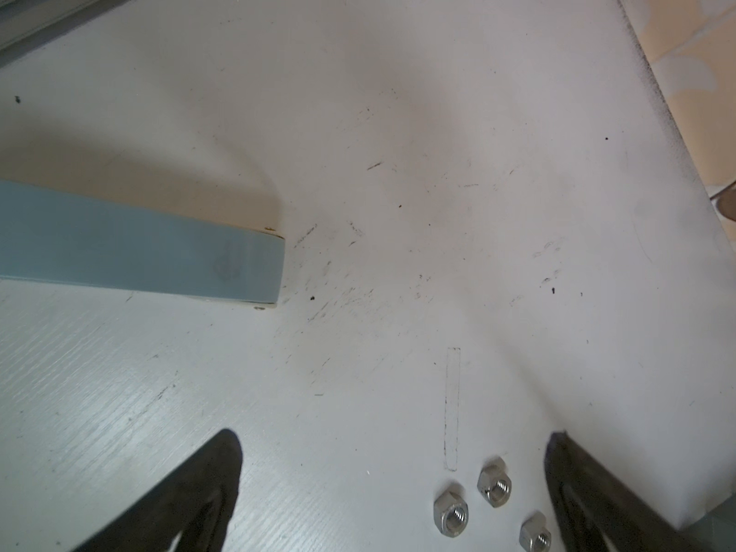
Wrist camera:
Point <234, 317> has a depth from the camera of 7.7 inches.
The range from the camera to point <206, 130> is 7.5 inches.
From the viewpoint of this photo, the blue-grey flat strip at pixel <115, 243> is 5.2 inches away.
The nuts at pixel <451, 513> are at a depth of 9.2 inches.
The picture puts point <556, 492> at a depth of 3.3 inches.
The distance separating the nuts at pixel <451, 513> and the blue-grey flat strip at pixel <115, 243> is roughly 10.5 inches.
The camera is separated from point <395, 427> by 8.8 inches.
